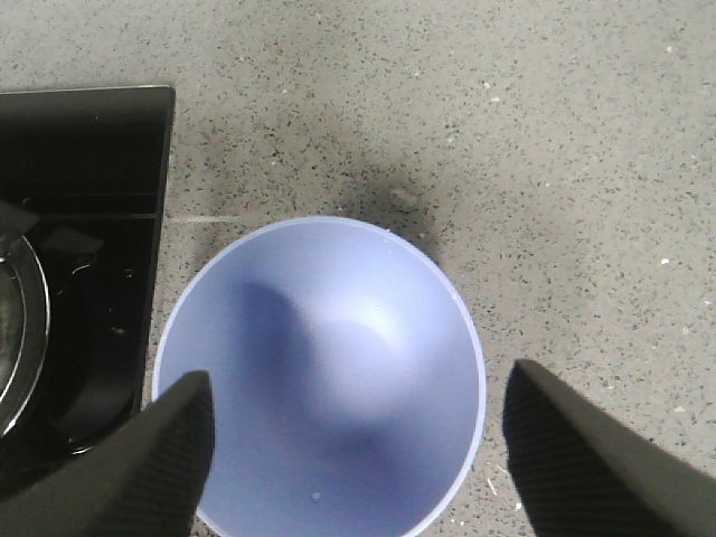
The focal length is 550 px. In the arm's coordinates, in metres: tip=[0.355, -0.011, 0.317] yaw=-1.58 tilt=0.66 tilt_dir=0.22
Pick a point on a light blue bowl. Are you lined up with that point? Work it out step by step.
Light blue bowl: pixel (324, 380)
Going straight down, the gripper lands at: (423, 408)
Offset right in the picture ≈ -0.054 m
Offset up in the picture ≈ 0.017 m
Picture right, in the arm's axes = (cos(yaw), sin(yaw)) = (cos(-1.58), sin(-1.58)) = (-0.009, -1.000)
Picture up, in the arm's axes = (-sin(yaw), cos(yaw)) = (1.000, -0.009)
Move = offset right · picture right + offset up · picture up = -0.054 · (-0.009, -1.000) + 0.017 · (1.000, -0.009) = (0.017, 0.054) m
Target = tip + move = (0.355, -0.011) + (0.017, 0.054) = (0.372, 0.043) m
Length of the move = √(0.017² + 0.054²) = 0.057 m
Lined up (within 0.02 m)? 0.057 ≥ 0.02, so no
